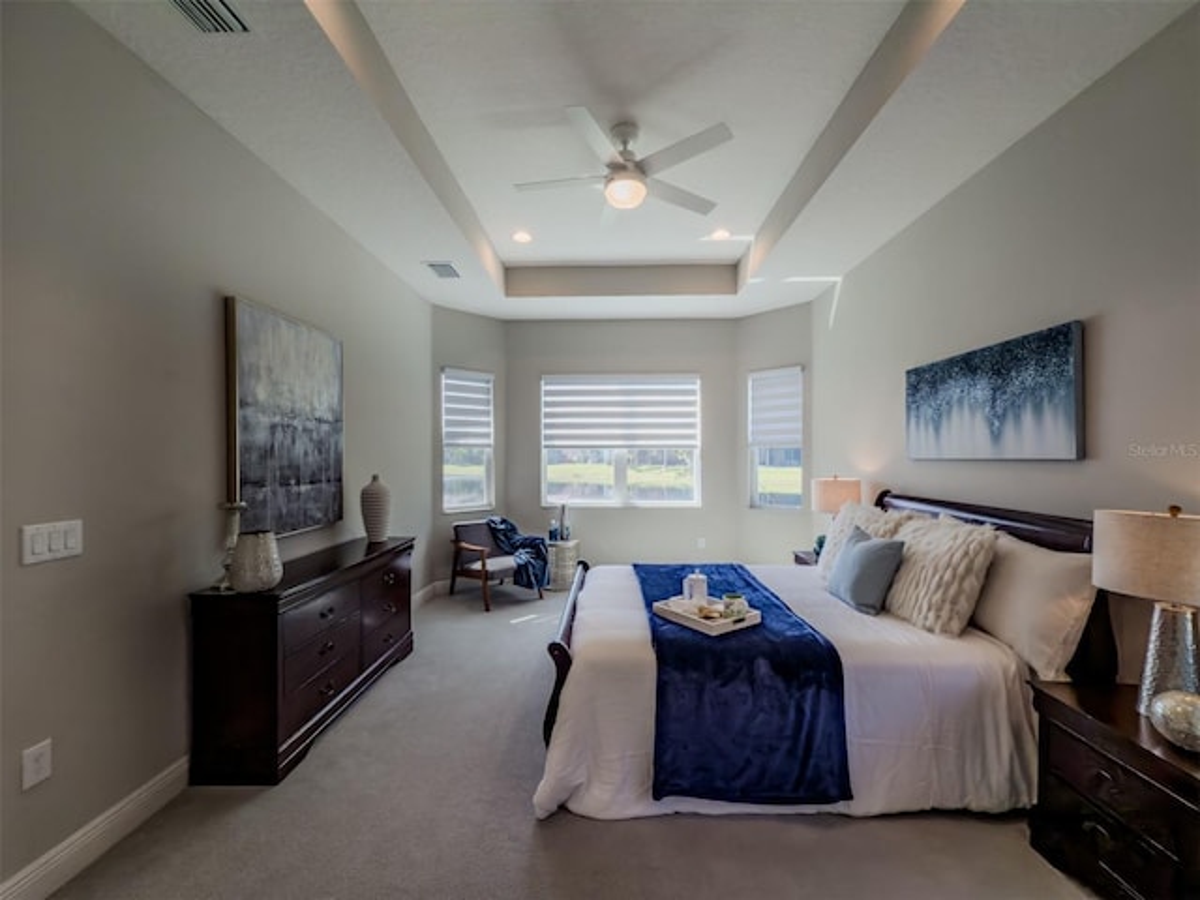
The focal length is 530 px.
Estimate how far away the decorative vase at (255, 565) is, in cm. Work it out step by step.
Endpoints: (256, 532), (256, 591)
True size ≈ 26.2 cm
Size in the image = 591 - 532 = 59 px
Distance from the camera = focal length · true size / size in the image = 530 · 26.2 / 59 = 235.4 cm
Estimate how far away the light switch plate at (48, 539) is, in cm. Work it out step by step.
Endpoints: (21, 545), (83, 538)
True size ≈ 20.9 cm
Size in the image = √((83 - 21)² + (545 - 538)²) = 62 px
Distance from the camera = focal length · true size / size in the image = 530 · 20.9 / 62 = 178.7 cm
